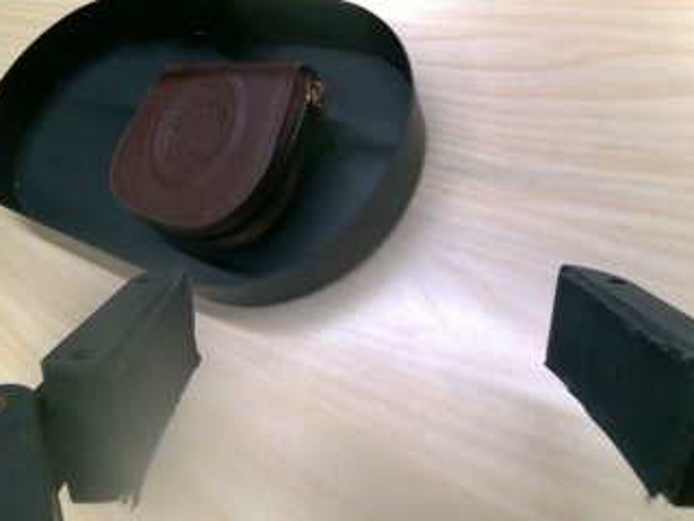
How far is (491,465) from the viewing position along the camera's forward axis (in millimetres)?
156

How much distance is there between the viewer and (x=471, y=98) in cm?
21.4

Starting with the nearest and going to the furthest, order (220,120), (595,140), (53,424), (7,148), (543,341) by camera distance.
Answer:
(53,424), (543,341), (595,140), (220,120), (7,148)

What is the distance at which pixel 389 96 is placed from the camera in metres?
0.227

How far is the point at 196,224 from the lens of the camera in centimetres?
19.7

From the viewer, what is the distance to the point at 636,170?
7.03 inches

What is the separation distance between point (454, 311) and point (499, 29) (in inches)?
5.49

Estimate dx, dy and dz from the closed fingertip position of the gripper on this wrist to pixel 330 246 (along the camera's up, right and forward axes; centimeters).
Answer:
(1.2, -1.1, 6.3)

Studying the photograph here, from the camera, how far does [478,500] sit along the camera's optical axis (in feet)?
0.504

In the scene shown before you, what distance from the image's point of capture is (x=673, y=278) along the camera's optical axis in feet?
0.527

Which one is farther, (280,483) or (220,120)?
(220,120)

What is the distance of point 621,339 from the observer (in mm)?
80

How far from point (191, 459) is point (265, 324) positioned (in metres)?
0.062

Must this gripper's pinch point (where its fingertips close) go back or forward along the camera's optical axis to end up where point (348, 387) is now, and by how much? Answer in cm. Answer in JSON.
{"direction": "forward", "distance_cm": 6.9}

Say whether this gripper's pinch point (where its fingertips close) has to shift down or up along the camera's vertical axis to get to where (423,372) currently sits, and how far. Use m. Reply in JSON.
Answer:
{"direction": "down", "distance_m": 0.035}

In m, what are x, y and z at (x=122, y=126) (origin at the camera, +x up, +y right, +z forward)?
(0.084, -0.141, 0.290)

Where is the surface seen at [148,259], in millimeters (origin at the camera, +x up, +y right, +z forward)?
(1, -102, 238)

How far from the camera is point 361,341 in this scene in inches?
7.36

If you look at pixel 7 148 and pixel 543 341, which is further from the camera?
pixel 7 148

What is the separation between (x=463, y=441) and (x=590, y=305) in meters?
0.092

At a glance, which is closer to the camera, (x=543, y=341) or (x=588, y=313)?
(x=588, y=313)

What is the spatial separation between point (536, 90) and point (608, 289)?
0.481 feet

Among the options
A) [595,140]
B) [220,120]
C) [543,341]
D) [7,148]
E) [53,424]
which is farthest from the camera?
[7,148]

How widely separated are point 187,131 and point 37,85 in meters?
0.192

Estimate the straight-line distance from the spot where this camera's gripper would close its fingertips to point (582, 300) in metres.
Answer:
0.046

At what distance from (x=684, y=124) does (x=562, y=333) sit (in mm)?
133

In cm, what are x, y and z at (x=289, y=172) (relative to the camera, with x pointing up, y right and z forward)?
(3.8, -2.5, 20.3)
